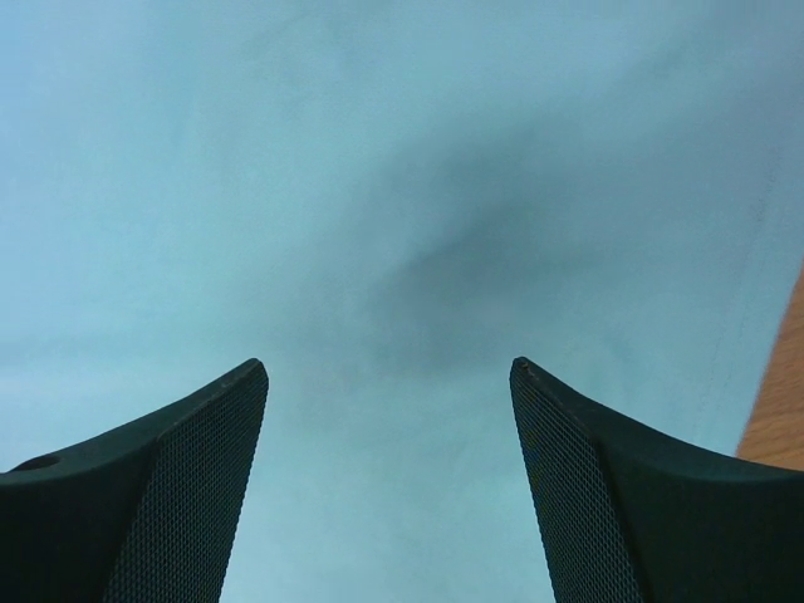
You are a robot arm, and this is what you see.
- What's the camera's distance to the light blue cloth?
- About 19.1 centimeters from the camera.
